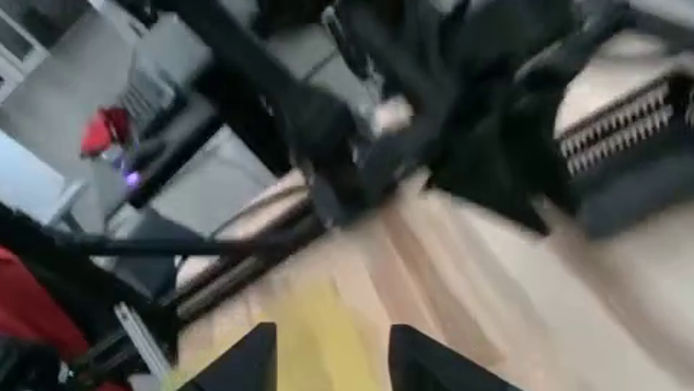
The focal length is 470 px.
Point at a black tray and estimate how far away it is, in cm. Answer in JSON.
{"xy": [660, 146], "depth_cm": 44.7}
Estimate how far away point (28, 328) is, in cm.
113.0
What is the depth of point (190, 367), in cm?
61.8
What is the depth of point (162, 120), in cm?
111.2
